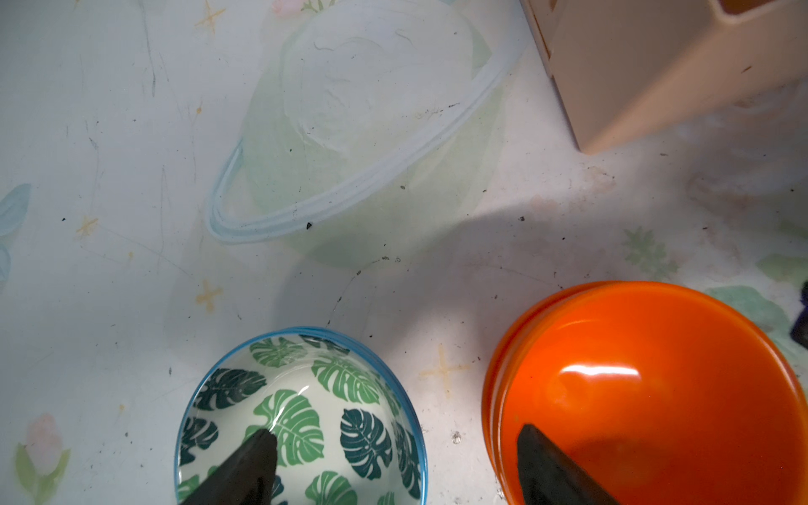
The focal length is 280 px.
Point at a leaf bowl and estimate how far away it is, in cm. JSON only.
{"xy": [301, 383], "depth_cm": 17.3}
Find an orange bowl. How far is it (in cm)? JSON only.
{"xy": [649, 379], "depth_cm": 13.9}
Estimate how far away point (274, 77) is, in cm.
22.1
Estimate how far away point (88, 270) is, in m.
0.24
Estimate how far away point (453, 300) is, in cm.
18.8
